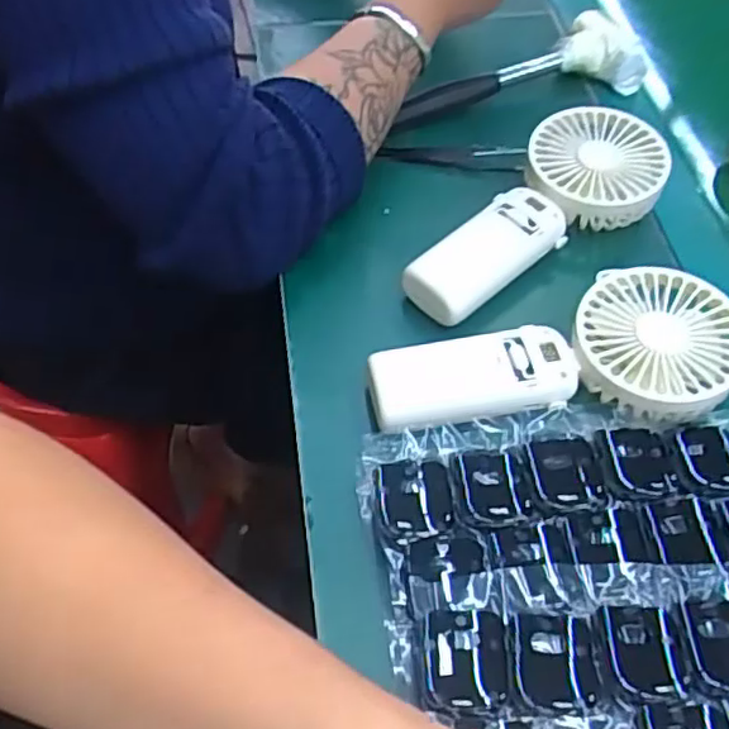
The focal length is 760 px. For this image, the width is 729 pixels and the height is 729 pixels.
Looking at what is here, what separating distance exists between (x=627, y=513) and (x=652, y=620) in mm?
52

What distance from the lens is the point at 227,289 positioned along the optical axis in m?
0.500

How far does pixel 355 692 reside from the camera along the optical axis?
219mm

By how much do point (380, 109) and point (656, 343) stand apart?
215mm

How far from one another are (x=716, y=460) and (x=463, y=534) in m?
0.139

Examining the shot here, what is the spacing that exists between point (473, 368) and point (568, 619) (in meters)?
0.133

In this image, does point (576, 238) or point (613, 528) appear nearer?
point (613, 528)

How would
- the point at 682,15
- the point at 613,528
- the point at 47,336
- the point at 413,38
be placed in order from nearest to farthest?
the point at 613,528 → the point at 413,38 → the point at 47,336 → the point at 682,15

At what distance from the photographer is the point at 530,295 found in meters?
0.465

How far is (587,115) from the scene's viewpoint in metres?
0.502

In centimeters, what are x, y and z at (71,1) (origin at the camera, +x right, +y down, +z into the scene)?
(-21.7, -26.9, 56.3)

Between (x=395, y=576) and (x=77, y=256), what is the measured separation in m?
0.295

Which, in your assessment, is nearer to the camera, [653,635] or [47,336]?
[653,635]

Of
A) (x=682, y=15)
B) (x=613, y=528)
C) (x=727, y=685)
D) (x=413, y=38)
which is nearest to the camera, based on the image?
(x=727, y=685)

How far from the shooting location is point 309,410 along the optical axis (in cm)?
54.3

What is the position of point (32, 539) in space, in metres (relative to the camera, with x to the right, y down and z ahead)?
(-0.115, 0.060, 0.262)

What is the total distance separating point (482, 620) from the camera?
323 millimetres

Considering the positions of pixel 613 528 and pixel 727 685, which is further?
pixel 613 528

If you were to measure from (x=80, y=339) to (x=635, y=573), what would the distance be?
0.399 m

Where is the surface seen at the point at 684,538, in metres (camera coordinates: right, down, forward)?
(0.150, 0.081, 0.355)

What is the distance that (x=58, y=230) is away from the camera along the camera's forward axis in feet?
1.563

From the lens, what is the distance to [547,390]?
39.1 cm

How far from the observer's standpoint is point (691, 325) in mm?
411
